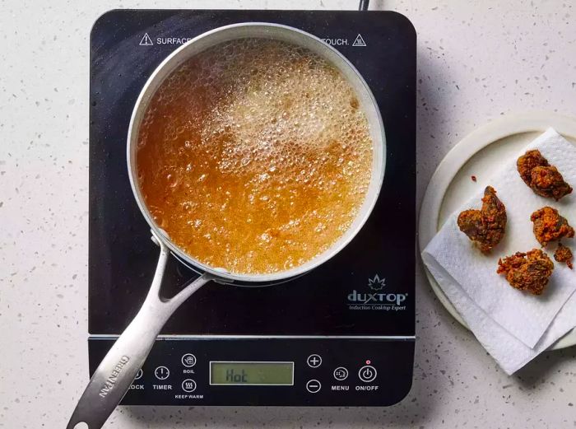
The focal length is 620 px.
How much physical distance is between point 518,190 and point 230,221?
1.27ft

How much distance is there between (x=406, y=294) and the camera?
2.62 feet

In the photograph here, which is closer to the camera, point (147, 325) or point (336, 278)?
point (147, 325)

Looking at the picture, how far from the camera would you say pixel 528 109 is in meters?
0.85

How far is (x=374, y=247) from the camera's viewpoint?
797 mm

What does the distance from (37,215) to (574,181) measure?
0.72 metres

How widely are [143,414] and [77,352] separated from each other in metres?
0.12

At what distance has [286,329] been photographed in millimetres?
796

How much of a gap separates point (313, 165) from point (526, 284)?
32 cm

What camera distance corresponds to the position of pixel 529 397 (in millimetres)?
851

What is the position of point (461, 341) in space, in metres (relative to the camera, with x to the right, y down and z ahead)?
(0.24, 0.17, 0.85)

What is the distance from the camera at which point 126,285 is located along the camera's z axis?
792mm

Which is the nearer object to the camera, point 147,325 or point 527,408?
point 147,325

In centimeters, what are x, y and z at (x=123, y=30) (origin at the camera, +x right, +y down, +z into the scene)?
(-21, -24, 79)

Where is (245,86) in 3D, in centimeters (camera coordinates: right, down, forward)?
(-5, -15, 73)

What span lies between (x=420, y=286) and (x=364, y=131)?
0.24m

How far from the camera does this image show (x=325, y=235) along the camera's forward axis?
2.35ft

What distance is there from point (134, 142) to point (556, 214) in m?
0.53

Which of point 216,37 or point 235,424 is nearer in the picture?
point 216,37

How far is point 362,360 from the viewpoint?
2.63ft

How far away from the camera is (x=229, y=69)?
0.73m
